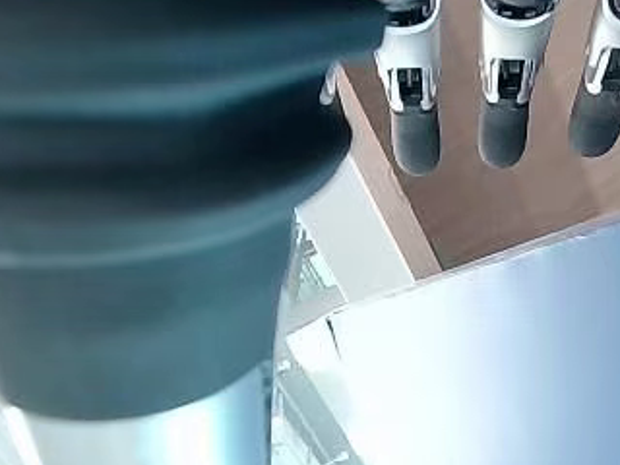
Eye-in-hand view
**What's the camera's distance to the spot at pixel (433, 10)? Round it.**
6in.

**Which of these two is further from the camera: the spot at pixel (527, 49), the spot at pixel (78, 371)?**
I think the spot at pixel (527, 49).

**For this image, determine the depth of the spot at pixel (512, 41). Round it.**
The depth is 6in.

